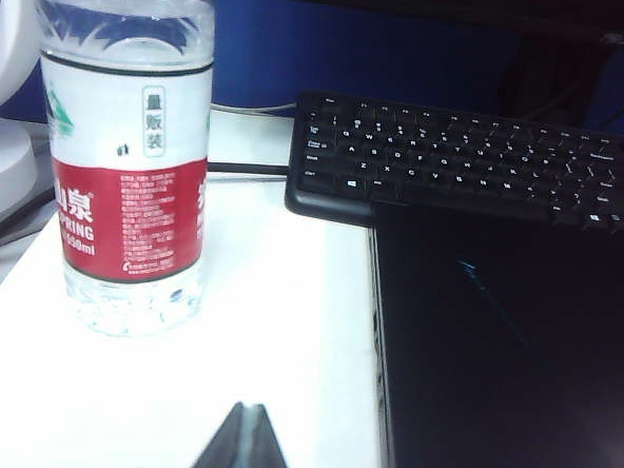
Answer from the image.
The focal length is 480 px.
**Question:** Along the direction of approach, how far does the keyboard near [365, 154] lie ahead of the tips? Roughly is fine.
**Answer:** About 30cm

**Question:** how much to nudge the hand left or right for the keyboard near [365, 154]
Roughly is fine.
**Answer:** Right: 6cm

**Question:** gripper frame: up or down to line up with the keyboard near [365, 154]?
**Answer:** Down

